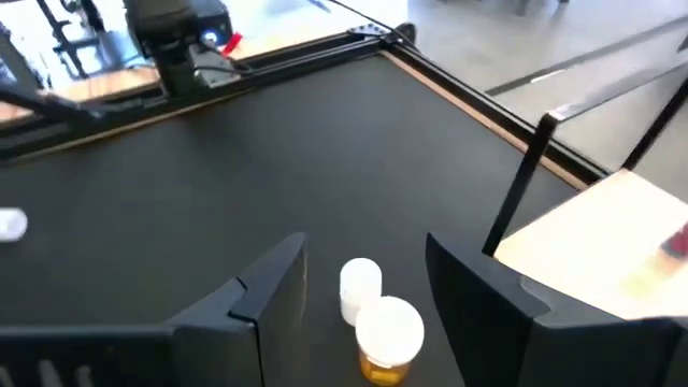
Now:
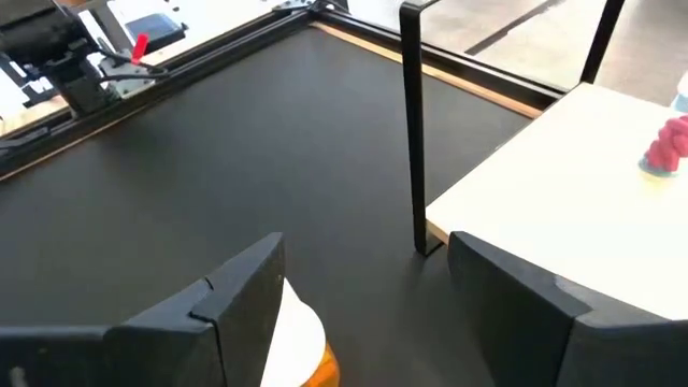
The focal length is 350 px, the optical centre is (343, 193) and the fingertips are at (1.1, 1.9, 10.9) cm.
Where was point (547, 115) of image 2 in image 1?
[590, 192]
